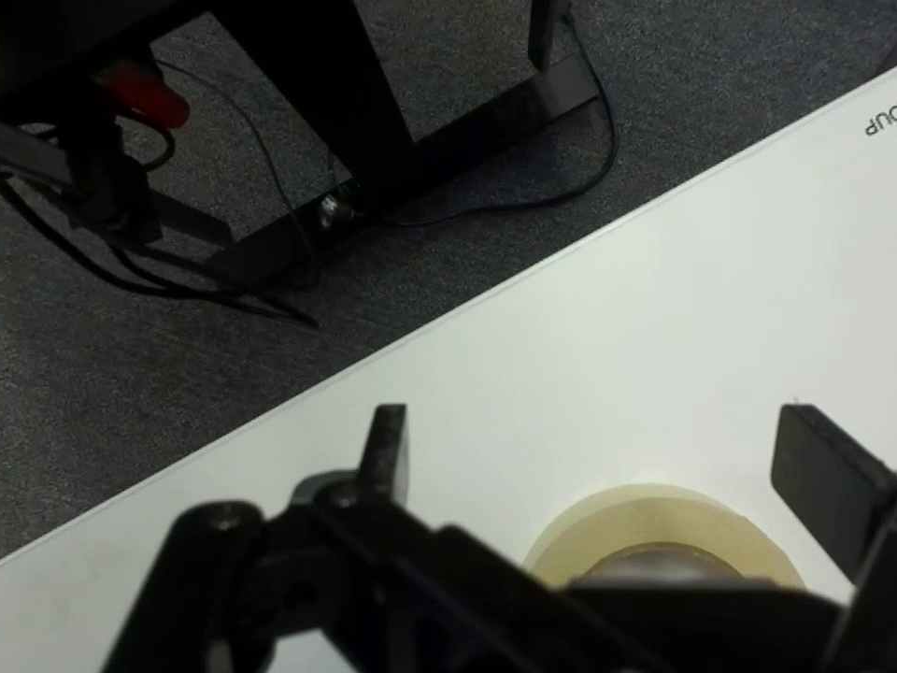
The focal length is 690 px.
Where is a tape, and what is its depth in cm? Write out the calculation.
Pixel: (659, 522)
Opposite edges: (539, 536), (766, 536)
Apparent span = 766 − 539 = 227 px
Actual span ≈ 9.2 cm
Depth = focal length × actual span / apparent span = 690 × 9.2 / 227 = 28.0 cm
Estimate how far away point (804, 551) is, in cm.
28.8
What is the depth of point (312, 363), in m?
1.113
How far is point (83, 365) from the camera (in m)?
1.137
